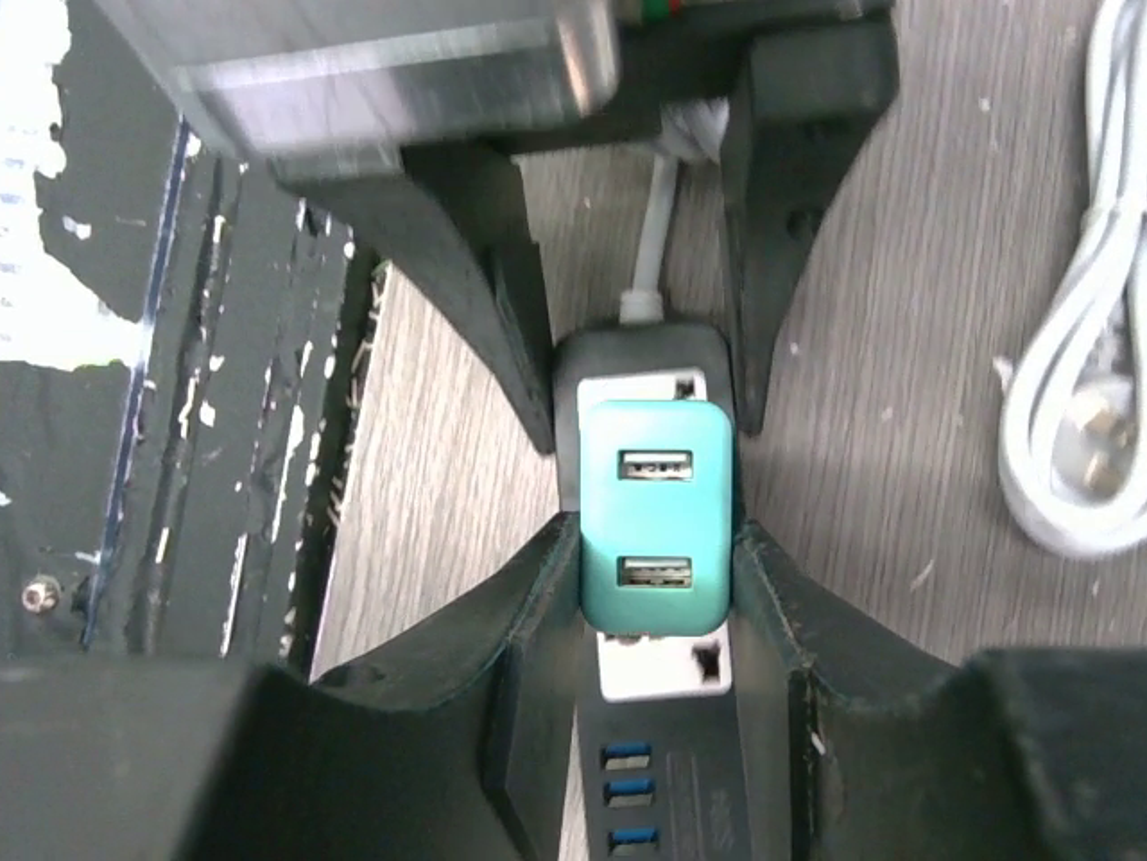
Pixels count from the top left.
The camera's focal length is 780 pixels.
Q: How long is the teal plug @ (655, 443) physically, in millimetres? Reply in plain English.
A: Judging from the image, the teal plug @ (655, 443) is about 39 millimetres long.
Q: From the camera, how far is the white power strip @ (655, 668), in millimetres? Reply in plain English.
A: The z-distance from the camera to the white power strip @ (655, 668) is 200 millimetres.
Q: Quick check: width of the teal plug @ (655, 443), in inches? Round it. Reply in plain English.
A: Edge to edge, the teal plug @ (655, 443) spans 1 inch.
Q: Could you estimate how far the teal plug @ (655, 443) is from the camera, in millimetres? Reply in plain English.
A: The teal plug @ (655, 443) is at a depth of 128 millimetres.
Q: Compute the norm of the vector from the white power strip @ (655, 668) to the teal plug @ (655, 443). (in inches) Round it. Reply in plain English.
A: The distance from the white power strip @ (655, 668) to the teal plug @ (655, 443) is 4 inches.
